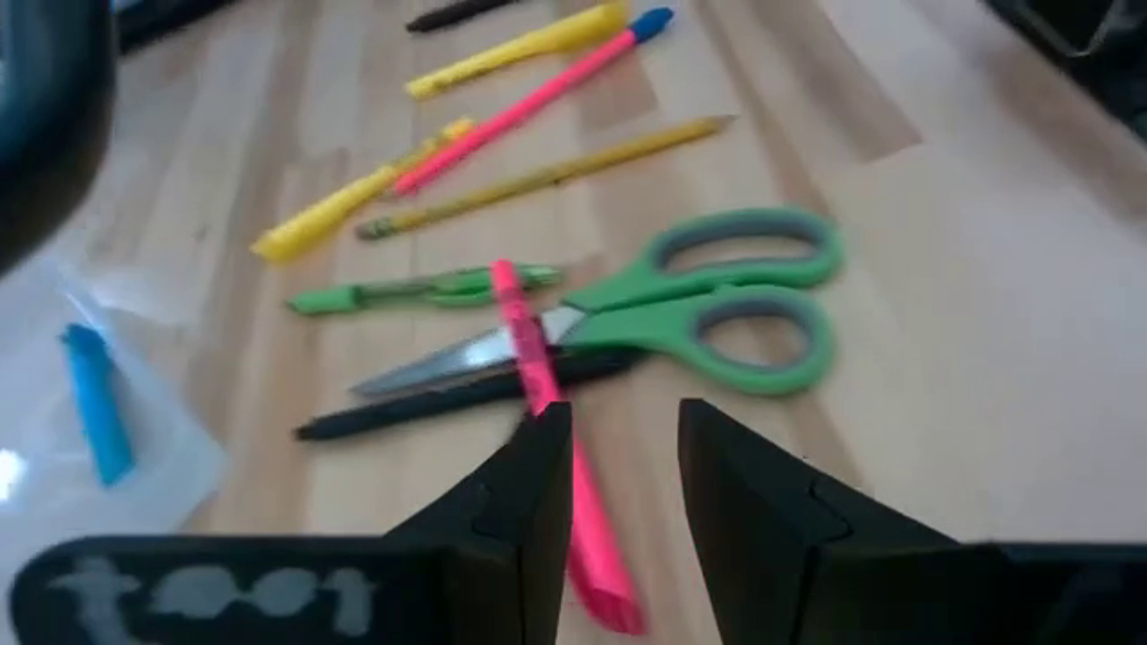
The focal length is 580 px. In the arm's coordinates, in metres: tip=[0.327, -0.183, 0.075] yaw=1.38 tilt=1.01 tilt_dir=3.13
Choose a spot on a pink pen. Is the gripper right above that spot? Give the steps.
Pink pen: at (594, 538)
Going straight down, the gripper lands at: (688, 546)
Gap right in the picture ~ -0.027 m
Gap up in the picture ~ 0.001 m
Picture right, in the arm's axes = (cos(yaw), sin(yaw)) = (cos(1.38), sin(1.38)) = (0.190, 0.982)
Picture up, in the arm's axes = (-sin(yaw), cos(yaw)) = (-0.982, 0.190)
Move = gap right * picture right + gap up * picture up = -0.027 * (0.190, 0.982) + 0.001 * (-0.982, 0.190) = (-0.006, -0.026) m
New position = tip + move = (0.327, -0.183) + (-0.006, -0.026) = (0.321, -0.209) m
Length of the move = sqrt((-0.006)**2 + (-0.026)**2) = 0.027 m
Lined up (within 0.02 m)? 0.027 >= 0.02, so no
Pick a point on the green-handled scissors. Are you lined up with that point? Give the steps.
Green-handled scissors: at (719, 314)
Going straight down, the gripper lands at: (688, 546)
Gap right in the picture ~ 0.020 m
Gap up in the picture ~ 0.074 m
Picture right, in the arm's axes = (cos(yaw), sin(yaw)) = (cos(1.38), sin(1.38)) = (0.190, 0.982)
Picture up, in the arm's axes = (-sin(yaw), cos(yaw)) = (-0.982, 0.190)
Move = gap right * picture right + gap up * picture up = 0.020 * (0.190, 0.982) + 0.074 * (-0.982, 0.190) = (-0.069, 0.034) m
New position = tip + move = (0.327, -0.183) + (-0.069, 0.034) = (0.258, -0.149) m
Length of the move = sqrt((-0.069)**2 + 0.034**2) = 0.077 m
Lined up (within 0.02 m)? 0.077 >= 0.02, so no
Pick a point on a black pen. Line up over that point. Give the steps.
Black pen: at (448, 398)
Going straight down, the gripper lands at: (688, 546)
Gap right in the picture ~ -0.083 m
Gap up in the picture ~ 0.058 m
Picture right, in the arm's axes = (cos(yaw), sin(yaw)) = (cos(1.38), sin(1.38)) = (0.190, 0.982)
Picture up, in the arm's axes = (-sin(yaw), cos(yaw)) = (-0.982, 0.190)
Move = gap right * picture right + gap up * picture up = -0.083 * (0.190, 0.982) + 0.058 * (-0.982, 0.190) = (-0.073, -0.070) m
New position = tip + move = (0.327, -0.183) + (-0.073, -0.070) = (0.254, -0.253) m
Length of the move = sqrt((-0.073)**2 + (-0.070)**2) = 0.101 m
Lined up before moving (within 0.02 m)? 0.101 >= 0.02, so no
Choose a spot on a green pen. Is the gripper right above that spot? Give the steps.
Green pen: at (413, 292)
Going straight down, the gripper lands at: (688, 546)
Gap right in the picture ~ -0.108 m
Gap up in the picture ~ 0.116 m
Picture right, in the arm's axes = (cos(yaw), sin(yaw)) = (cos(1.38), sin(1.38)) = (0.190, 0.982)
Picture up, in the arm's axes = (-sin(yaw), cos(yaw)) = (-0.982, 0.190)
Move = gap right * picture right + gap up * picture up = -0.108 * (0.190, 0.982) + 0.116 * (-0.982, 0.190) = (-0.134, -0.084) m
New position = tip + move = (0.327, -0.183) + (-0.134, -0.084) = (0.193, -0.267) m
Length of the move = sqrt((-0.134)**2 + (-0.084)**2) = 0.158 m
Lined up (within 0.02 m)? 0.158 >= 0.02, so no
